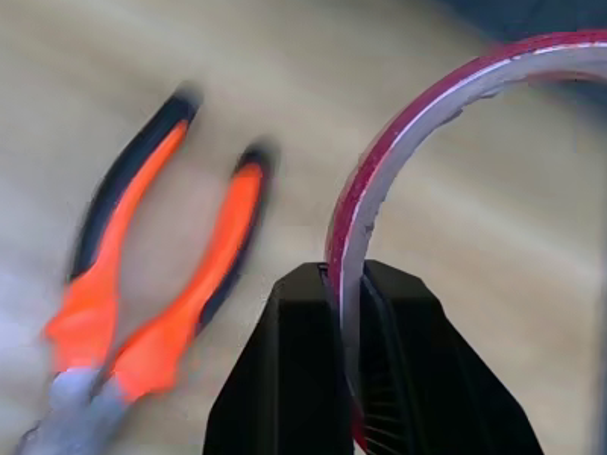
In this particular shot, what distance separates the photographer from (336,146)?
0.883ft

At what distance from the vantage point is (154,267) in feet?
0.693

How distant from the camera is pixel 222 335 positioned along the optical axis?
0.219 m

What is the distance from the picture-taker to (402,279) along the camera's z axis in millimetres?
85

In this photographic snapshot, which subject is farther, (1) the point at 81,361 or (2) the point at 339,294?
(1) the point at 81,361

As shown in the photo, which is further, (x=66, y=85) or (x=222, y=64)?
(x=222, y=64)

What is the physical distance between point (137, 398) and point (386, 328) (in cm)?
13.7

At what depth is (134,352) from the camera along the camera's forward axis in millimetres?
188

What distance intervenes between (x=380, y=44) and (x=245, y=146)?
10.2cm

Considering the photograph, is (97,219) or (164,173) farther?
(164,173)

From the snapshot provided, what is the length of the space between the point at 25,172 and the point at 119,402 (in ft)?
0.274

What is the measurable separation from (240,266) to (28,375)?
81 mm

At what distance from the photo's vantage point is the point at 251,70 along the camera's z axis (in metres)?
0.257

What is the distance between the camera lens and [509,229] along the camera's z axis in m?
0.311

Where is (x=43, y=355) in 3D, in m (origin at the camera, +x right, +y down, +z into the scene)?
(-0.083, 0.041, 0.186)

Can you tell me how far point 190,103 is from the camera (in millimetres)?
225

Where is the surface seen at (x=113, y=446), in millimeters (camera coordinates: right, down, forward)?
(-61, 71, 189)
